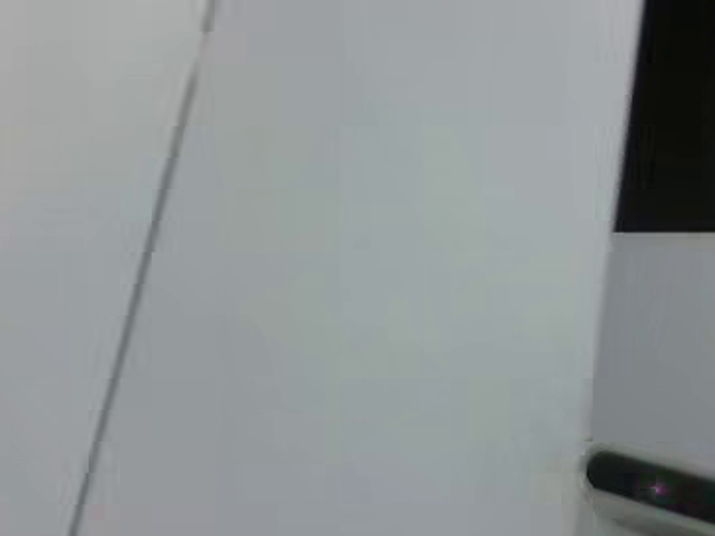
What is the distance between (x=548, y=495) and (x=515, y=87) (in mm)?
367

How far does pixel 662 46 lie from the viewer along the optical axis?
317.9cm

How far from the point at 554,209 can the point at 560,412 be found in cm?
18.0

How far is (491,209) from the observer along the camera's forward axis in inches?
41.51

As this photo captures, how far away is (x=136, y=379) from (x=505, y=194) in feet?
1.170

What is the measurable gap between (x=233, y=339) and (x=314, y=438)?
0.355ft

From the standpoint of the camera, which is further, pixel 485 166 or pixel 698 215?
pixel 698 215

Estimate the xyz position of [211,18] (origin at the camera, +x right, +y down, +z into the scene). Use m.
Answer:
(-0.133, -0.226, 1.112)

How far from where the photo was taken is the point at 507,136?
107.9cm

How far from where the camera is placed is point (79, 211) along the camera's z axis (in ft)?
2.957

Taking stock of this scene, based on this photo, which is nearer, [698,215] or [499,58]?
[499,58]

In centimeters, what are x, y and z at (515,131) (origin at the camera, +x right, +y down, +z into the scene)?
(13.9, -12.1, 108.1)

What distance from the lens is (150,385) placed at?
98.4 cm

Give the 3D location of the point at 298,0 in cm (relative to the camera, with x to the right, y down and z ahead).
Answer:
(-5.4, -24.4, 112.2)

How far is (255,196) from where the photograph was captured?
1.049 metres

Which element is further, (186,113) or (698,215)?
(698,215)

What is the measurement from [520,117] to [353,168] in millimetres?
158

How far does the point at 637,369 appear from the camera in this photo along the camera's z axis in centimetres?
156.2

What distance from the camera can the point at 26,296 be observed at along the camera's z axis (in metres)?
0.833

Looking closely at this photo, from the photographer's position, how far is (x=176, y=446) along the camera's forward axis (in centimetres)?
96.8

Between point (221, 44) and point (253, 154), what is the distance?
0.113 m
